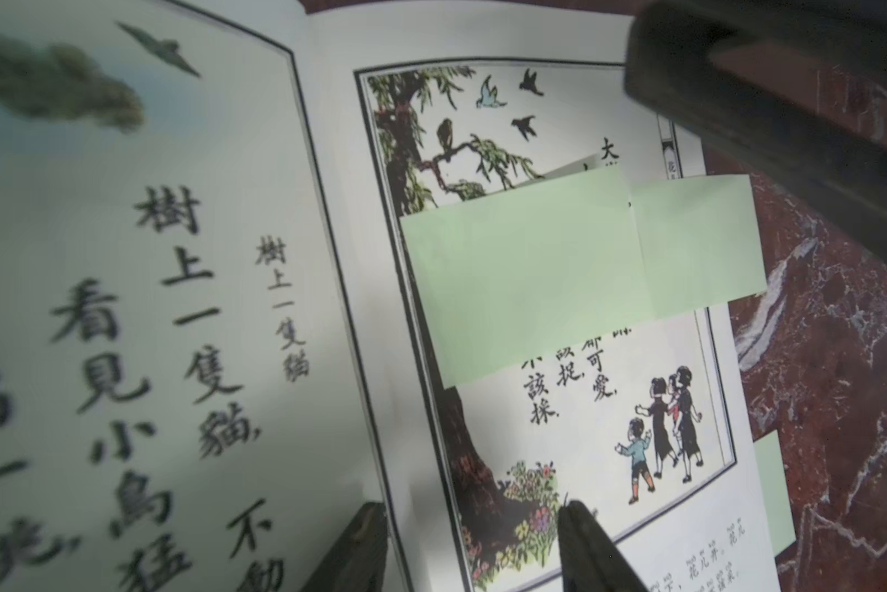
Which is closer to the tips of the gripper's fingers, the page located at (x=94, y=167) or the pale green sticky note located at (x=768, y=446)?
the page
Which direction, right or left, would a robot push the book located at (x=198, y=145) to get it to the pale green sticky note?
right
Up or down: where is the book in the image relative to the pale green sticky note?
up
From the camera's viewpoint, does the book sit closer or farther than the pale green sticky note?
closer
